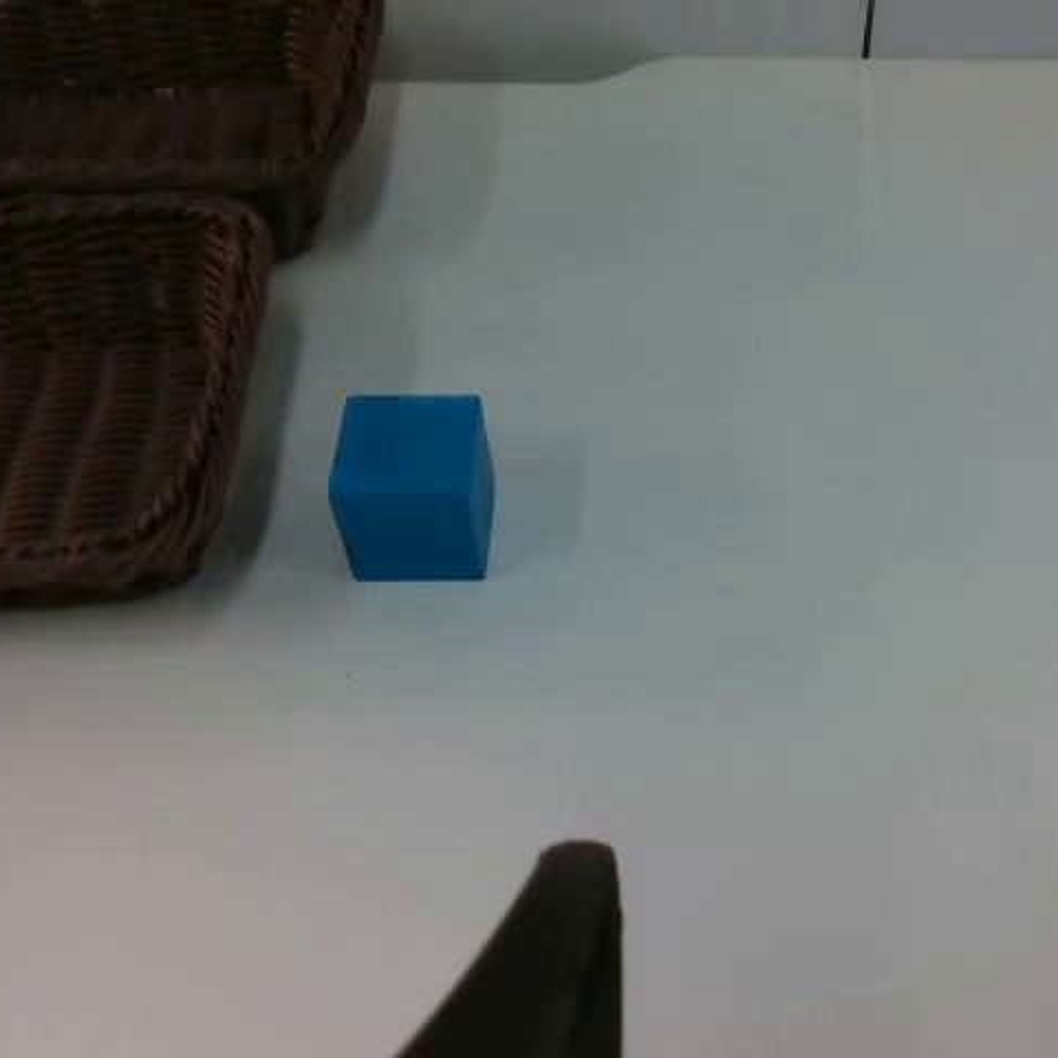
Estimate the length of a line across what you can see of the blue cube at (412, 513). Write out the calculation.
Physical span ≈ 6.8 cm
Edges: (412, 395), (412, 580)
Apparent span = 580 − 395 = 185 px
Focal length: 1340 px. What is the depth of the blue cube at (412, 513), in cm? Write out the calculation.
Depth = focal length × physical span ÷ apparent span = 1340 × 6.8 ÷ 185 = 49.3 cm
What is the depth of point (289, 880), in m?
0.42
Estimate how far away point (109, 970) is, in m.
0.41
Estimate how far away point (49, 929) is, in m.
0.41
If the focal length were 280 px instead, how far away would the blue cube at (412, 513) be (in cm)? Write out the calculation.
Depth = focal length × physical span ÷ apparent span = 280 × 6.8 ÷ 185 = 10.3 cm
